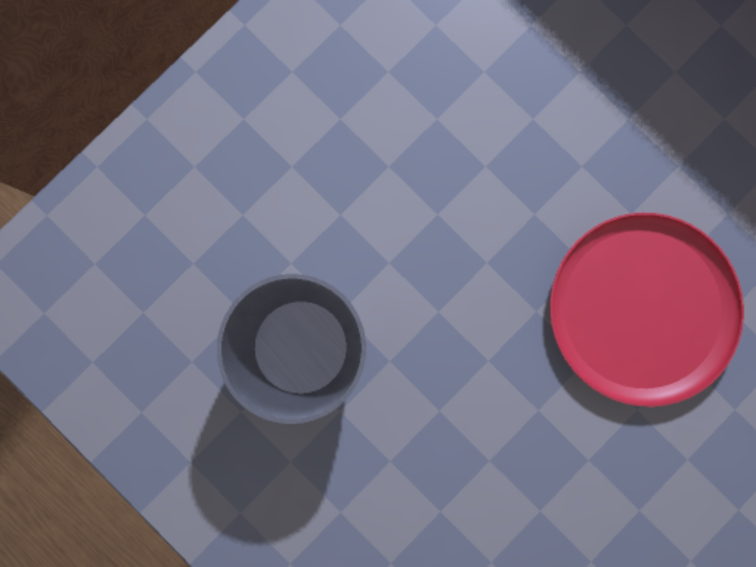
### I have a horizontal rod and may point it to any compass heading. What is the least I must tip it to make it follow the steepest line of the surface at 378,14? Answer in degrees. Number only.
0

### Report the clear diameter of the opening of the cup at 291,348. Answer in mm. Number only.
89

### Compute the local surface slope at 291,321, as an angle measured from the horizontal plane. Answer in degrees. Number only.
0

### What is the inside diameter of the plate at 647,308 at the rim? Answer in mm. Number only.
136

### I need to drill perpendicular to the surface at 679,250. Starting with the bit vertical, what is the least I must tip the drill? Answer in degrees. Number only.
1

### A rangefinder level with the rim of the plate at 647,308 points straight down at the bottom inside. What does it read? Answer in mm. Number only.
10

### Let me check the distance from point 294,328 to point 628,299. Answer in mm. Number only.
244

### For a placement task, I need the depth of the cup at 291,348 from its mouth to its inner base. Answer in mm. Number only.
66

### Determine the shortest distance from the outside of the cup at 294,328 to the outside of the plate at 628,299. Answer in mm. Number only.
139

